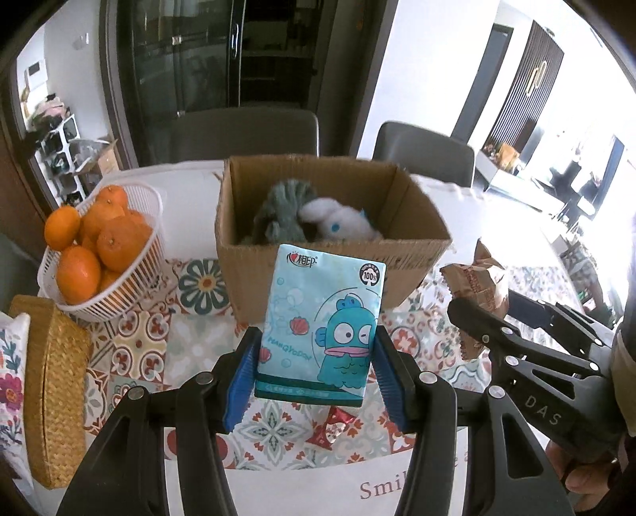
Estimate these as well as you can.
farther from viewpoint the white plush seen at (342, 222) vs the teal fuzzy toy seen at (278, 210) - The white plush.
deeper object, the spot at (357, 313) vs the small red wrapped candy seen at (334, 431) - The small red wrapped candy seen at (334, 431).
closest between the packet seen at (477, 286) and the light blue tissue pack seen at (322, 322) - The light blue tissue pack.
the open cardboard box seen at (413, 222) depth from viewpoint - 30 centimetres.
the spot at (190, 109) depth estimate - 108 centimetres.
